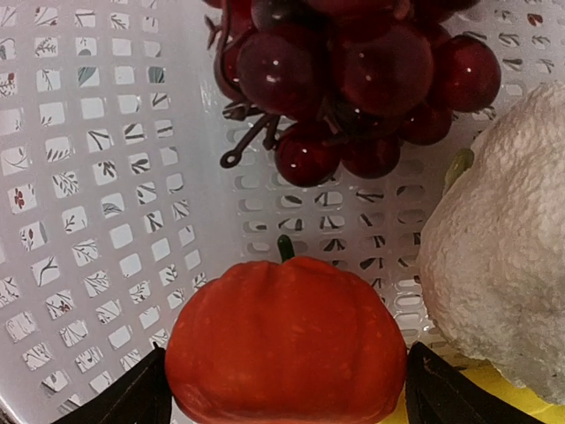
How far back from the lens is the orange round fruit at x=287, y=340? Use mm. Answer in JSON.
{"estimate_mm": 71}
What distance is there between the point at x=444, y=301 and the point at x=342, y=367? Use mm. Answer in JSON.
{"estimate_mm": 35}
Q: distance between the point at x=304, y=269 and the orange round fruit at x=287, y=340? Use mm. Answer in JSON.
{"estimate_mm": 26}
